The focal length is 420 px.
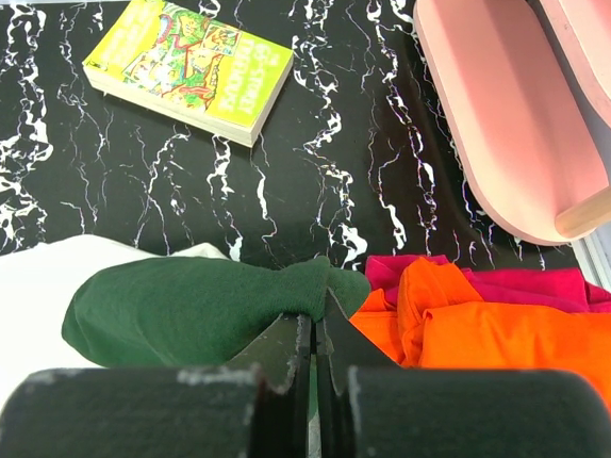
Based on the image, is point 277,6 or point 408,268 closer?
point 408,268

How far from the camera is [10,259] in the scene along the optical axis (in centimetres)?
38.1

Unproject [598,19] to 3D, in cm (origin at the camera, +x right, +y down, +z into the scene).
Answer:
(23.3, -16.6, 32.6)

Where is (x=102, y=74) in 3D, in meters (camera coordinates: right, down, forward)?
(-0.219, -0.167, 0.459)

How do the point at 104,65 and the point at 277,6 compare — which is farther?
the point at 277,6

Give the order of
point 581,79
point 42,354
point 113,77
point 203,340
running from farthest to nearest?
point 113,77 > point 42,354 > point 581,79 > point 203,340

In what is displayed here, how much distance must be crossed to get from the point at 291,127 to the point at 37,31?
0.320 metres

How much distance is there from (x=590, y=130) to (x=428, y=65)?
8.77 inches

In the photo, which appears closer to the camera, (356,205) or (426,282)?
(426,282)

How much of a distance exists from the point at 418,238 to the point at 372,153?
0.114m

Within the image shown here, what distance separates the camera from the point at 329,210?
46.2 centimetres

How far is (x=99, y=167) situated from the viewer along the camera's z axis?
1.485 feet

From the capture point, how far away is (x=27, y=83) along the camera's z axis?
47.8cm

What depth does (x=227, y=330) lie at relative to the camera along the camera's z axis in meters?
0.128

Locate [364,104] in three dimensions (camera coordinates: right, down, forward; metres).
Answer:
(0.073, -0.152, 0.516)

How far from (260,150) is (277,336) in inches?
15.78

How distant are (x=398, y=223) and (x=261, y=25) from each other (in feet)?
1.019

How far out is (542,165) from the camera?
1.560ft

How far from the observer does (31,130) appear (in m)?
0.459

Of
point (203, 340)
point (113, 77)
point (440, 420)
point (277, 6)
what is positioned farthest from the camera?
point (277, 6)

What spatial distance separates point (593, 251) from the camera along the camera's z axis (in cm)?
49.9

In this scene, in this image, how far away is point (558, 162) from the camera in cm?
48.1

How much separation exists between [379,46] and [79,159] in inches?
15.34
